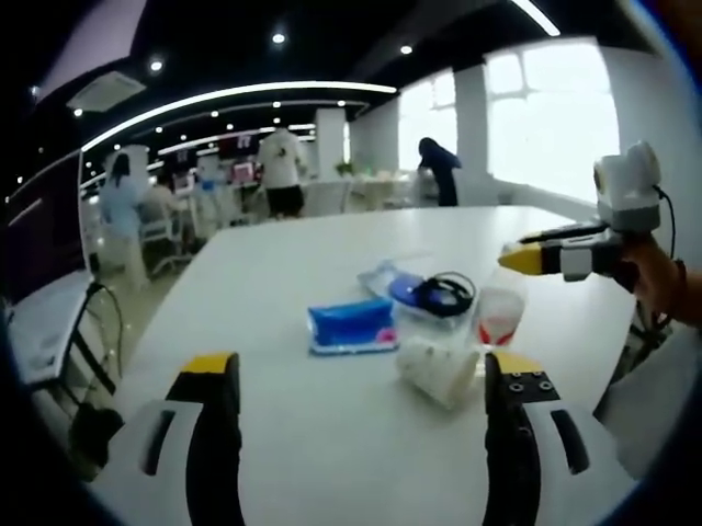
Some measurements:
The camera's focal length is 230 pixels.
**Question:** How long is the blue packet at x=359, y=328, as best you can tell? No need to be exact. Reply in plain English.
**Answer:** close to 127 mm

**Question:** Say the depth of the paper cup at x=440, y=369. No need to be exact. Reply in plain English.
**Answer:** It's roughly 206 mm from the lens.

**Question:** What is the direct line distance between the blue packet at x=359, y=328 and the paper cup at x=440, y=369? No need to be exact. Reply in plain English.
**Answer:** Approximately 155 mm.

